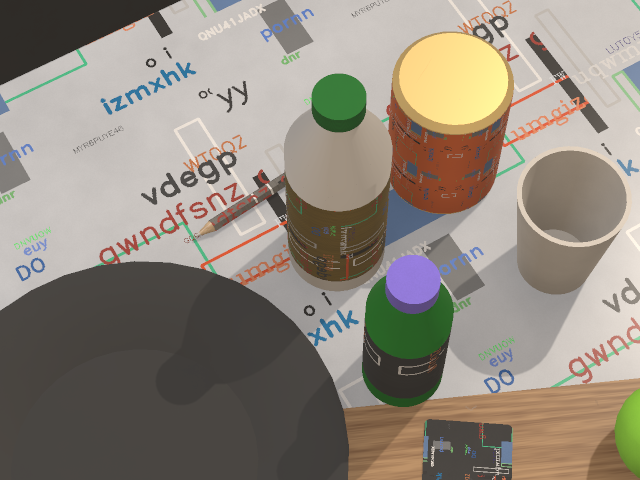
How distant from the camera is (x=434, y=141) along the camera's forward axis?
0.909m

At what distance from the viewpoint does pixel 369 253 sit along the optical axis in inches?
36.84

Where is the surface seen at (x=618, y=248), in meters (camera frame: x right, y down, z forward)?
(0.194, 0.006, 0.982)

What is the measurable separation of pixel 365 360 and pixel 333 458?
62mm

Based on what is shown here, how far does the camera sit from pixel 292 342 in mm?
934

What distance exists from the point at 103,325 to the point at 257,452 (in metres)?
0.128

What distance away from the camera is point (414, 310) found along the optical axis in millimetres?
827

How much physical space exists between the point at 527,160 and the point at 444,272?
10.2 centimetres

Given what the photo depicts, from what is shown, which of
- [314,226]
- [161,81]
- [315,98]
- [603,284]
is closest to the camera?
[315,98]

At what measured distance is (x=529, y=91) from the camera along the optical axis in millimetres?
1037

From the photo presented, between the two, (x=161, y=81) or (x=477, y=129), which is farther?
(x=161, y=81)

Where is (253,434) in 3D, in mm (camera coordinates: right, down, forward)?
(-41, 119, 920)

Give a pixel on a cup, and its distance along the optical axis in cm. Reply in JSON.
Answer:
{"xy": [568, 212], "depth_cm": 96.6}

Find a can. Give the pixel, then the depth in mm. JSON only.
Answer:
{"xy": [448, 120], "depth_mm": 898}

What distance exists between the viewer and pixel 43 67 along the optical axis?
1.046 metres

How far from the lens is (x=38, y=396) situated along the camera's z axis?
3.055 feet

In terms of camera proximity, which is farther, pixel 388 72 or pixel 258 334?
pixel 388 72

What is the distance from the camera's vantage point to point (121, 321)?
948 millimetres

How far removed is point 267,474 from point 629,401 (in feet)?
0.721
